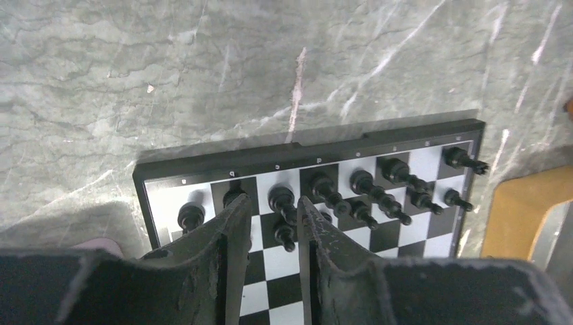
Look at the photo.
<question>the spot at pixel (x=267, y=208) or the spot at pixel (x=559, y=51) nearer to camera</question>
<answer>The spot at pixel (x=267, y=208)</answer>
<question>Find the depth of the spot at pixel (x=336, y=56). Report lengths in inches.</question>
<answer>8.2 inches</answer>
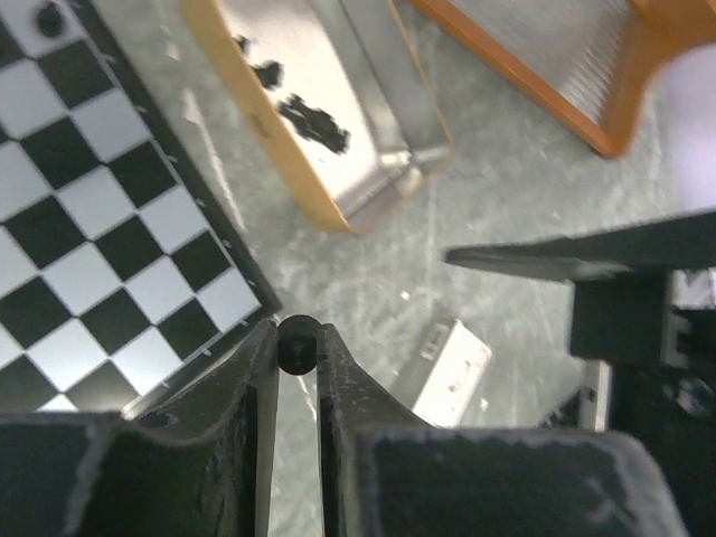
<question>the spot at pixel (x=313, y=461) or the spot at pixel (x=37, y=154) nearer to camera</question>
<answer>The spot at pixel (x=37, y=154)</answer>
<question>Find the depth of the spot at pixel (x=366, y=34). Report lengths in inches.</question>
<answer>14.4 inches</answer>
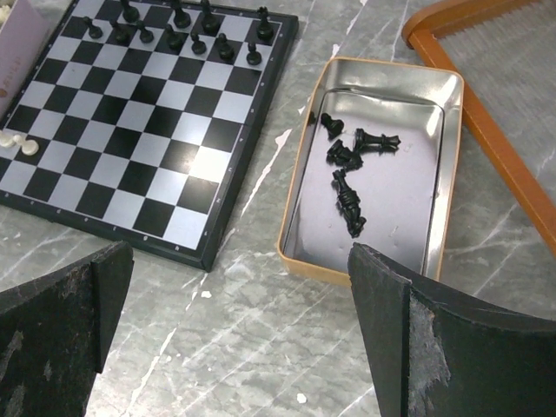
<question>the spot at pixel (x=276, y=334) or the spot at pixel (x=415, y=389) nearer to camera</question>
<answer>The spot at pixel (x=415, y=389)</answer>
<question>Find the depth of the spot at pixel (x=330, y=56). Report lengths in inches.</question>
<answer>15.7 inches</answer>
